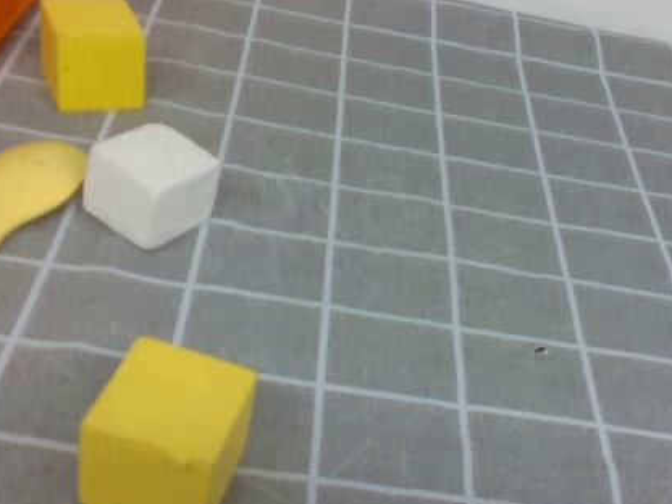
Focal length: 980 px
Where along the depth axis is the spot at <551, 130>, counting from the camera? -> 48.2 cm
From the camera, how far is the spot at <608, 315>? -> 37.5 cm
Depth of the spot at <522, 134> from the viewer? -> 47.3 cm
Tell me how far it is between the spot at <522, 134> and the spot at <585, 26>. -> 14.4 cm
At what distance from the camera does the spot at <585, 26> appear? -> 58.2 cm
Straight-line distance, the spot at <608, 315> to the spot at <551, 130>? -> 13.6 cm
Which sits further from the lens, the spot at <396, 459> or the spot at <428, 239>? -> The spot at <428, 239>
